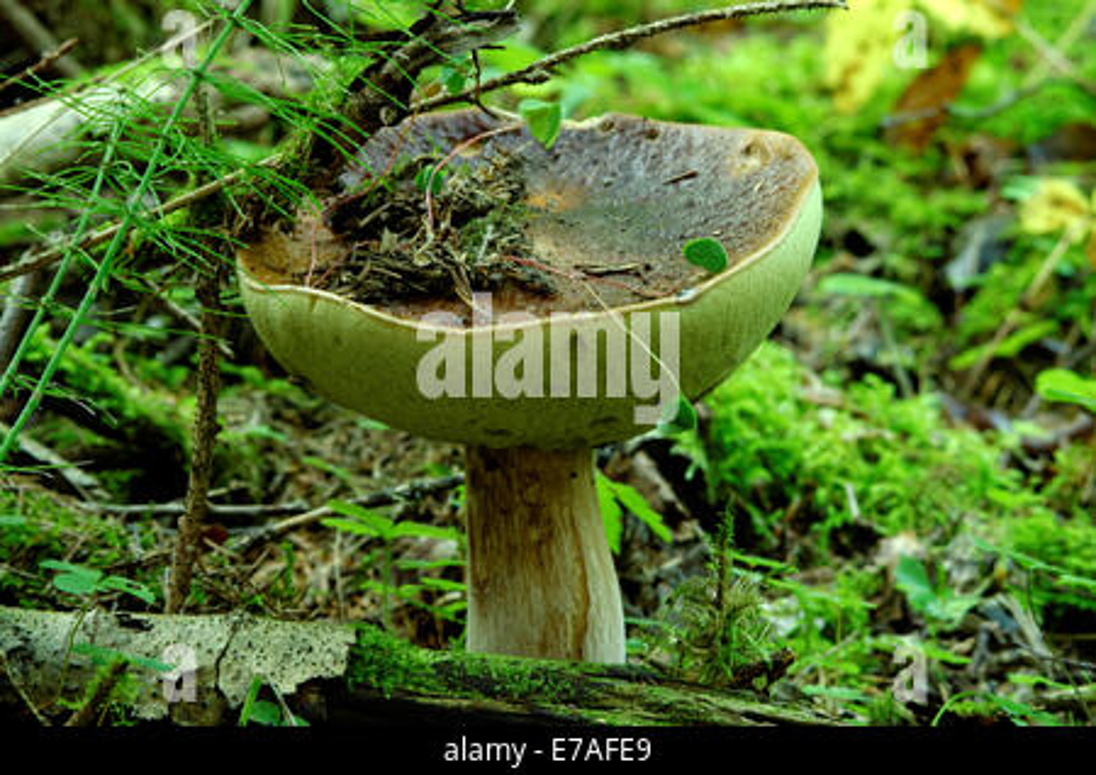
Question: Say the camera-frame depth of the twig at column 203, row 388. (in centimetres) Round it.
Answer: The twig at column 203, row 388 sits about 41 centimetres away.

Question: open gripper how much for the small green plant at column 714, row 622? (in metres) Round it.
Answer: 0.03 metres, roughly.

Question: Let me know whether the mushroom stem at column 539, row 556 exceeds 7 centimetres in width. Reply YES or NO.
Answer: NO

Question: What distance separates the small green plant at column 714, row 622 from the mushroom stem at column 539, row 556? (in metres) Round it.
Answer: My estimate is 0.05 metres.

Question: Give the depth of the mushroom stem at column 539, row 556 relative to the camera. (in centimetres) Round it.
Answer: 41 centimetres from the camera.

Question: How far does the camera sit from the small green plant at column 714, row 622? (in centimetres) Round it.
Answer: Around 40 centimetres.

